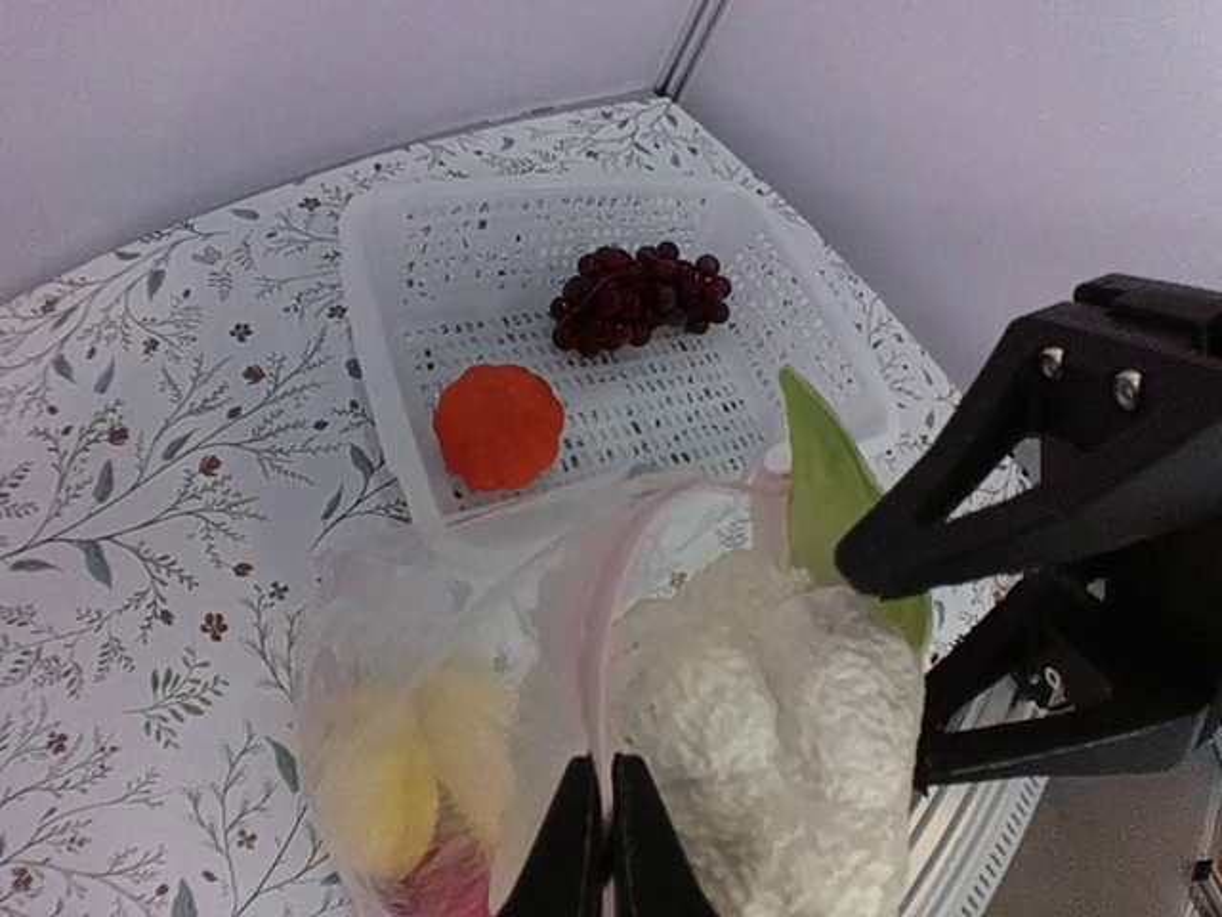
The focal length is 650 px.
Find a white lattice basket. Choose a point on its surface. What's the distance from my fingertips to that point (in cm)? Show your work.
Where the fingertips would meet: at (607, 779), depth ≈ 9.4 cm
White lattice basket: at (455, 268), depth ≈ 45.0 cm
Forward = object depth − fingertip depth = 45.0 − 9.4 = 35.6 cm
Right of the fingertips ≈ -10.8 cm
Down from the fingertips ≈ -18.3 cm
Straight-line distance = √(forward² + right² + down²) = √(35.6² + (-10.8)² + (-18.3)²) = 41.5 cm
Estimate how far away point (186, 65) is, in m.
0.35
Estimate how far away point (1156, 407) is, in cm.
8.3
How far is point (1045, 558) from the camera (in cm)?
8.7
